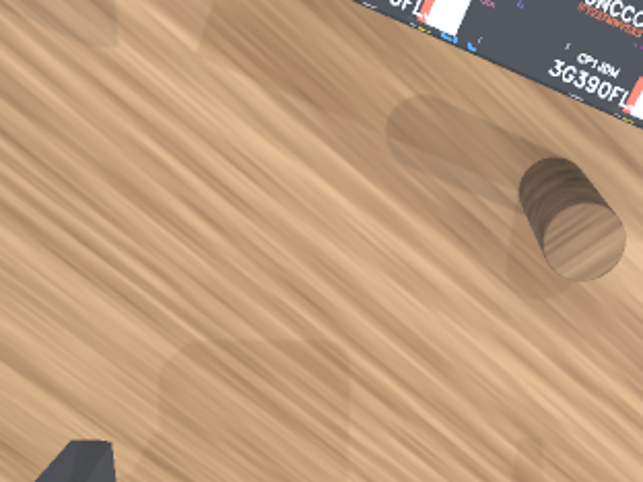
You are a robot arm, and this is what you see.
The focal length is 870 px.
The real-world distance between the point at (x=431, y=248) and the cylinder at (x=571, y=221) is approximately 74 mm.
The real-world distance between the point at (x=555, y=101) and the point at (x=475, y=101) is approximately 27 mm.
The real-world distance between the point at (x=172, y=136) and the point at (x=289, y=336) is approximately 84 mm.
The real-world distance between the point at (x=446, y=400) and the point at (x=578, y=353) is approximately 53 mm.
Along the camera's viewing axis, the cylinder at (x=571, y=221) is 245 mm out.
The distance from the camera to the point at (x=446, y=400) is 330 mm.
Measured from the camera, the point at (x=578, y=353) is 319 mm away.
